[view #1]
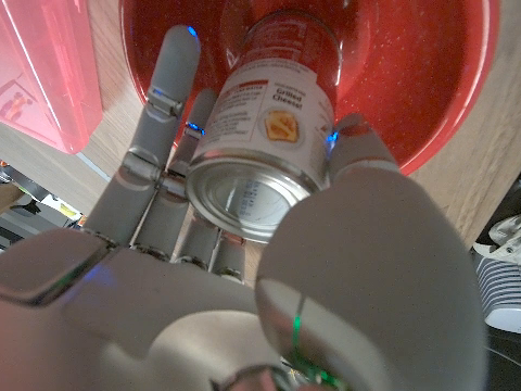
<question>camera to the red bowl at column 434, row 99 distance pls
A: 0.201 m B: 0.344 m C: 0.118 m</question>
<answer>C: 0.118 m</answer>
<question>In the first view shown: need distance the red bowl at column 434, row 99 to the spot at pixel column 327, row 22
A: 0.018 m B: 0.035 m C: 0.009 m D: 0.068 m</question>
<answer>D: 0.068 m</answer>
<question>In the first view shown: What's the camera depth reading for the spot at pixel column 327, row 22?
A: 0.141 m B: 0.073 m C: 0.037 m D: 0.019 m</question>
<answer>A: 0.141 m</answer>
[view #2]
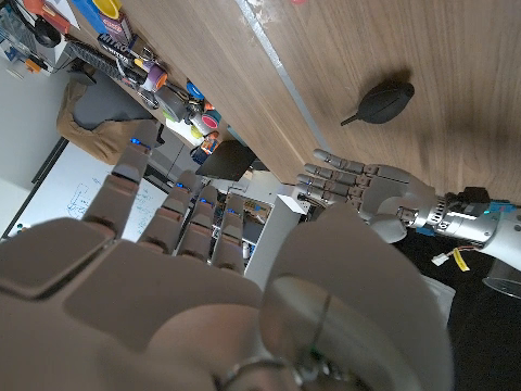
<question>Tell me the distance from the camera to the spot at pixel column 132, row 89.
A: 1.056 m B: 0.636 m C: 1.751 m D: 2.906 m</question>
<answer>A: 1.056 m</answer>
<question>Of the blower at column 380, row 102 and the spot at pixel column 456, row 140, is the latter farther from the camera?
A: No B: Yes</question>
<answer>B: Yes</answer>
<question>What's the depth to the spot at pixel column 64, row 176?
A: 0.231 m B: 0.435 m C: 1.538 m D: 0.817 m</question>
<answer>C: 1.538 m</answer>
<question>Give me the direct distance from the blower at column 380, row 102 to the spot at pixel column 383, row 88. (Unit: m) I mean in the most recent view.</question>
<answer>0.019 m</answer>
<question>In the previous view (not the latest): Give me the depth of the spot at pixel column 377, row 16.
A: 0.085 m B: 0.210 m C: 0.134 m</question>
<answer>C: 0.134 m</answer>
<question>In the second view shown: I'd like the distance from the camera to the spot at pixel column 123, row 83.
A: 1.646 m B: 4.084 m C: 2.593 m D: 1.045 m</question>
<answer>D: 1.045 m</answer>
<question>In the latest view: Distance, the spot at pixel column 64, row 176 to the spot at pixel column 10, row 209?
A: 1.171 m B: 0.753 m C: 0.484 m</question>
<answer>C: 0.484 m</answer>
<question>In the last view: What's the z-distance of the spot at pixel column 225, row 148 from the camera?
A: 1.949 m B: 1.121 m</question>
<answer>B: 1.121 m</answer>
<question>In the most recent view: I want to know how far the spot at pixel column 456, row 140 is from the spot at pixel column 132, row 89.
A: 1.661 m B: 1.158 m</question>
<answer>B: 1.158 m</answer>
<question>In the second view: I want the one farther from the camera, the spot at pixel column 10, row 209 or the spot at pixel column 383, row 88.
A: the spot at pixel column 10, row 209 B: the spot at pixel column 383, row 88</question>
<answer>A: the spot at pixel column 10, row 209</answer>
